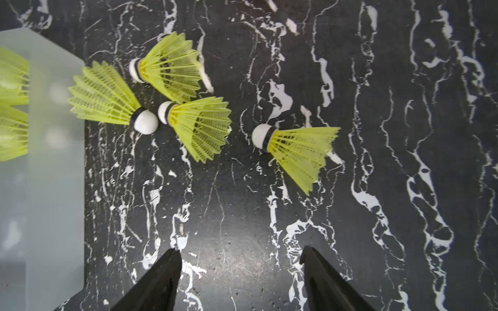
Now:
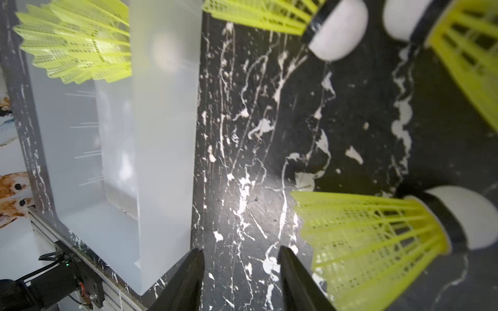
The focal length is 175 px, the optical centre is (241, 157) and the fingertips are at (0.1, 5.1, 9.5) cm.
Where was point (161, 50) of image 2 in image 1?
[53, 136]
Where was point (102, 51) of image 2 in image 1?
[1, 141]
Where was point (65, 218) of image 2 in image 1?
out of view
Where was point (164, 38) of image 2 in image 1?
[54, 130]
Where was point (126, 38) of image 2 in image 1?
[24, 132]
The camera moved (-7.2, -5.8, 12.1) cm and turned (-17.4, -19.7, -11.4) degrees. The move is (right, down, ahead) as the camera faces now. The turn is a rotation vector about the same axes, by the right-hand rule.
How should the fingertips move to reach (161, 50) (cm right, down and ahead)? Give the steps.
In image 1: (53, 136)
Lens distortion: small, but non-square pixels can throw off triangulation
Depth ~ 11.3 cm
Right of the camera ~ -5.2 cm
Down from the camera ~ -6.5 cm
Offset = (right, down, depth) - fingertips = (-5.2, -6.5, 11.3) - (0.1, 5.1, 9.5) = (-5.3, -11.6, 1.8) cm
If I closed now, would that point be between the fingertips? no
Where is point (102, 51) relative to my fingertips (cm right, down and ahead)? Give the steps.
In image 1: (1, 141)
Lens distortion: small
Corrected for the turn = (1, 141) rotated by (17.4, 19.7, 11.4) degrees = (119, 65)
Parallax in x = 119 - 102 = 17 px
Pixels from centre = 119 - 241 = -122 px
Depth = (focal length * move right - pixels from centre * move ahead) / parallax = (175 * (-7.2) - (-122) * 12.1) / 17 = (-1260 - (-1476.2)) / 17 = 216.2 / 17 = 12.7 cm
Right of the camera ~ -10.1 cm
Down from the camera ~ -7.3 cm
Offset = (right, down, depth) - fingertips = (-10.1, -7.3, 12.7) - (0.1, 5.1, 9.5) = (-10.2, -12.4, 3.2) cm
If I closed now, would that point be between the fingertips? no
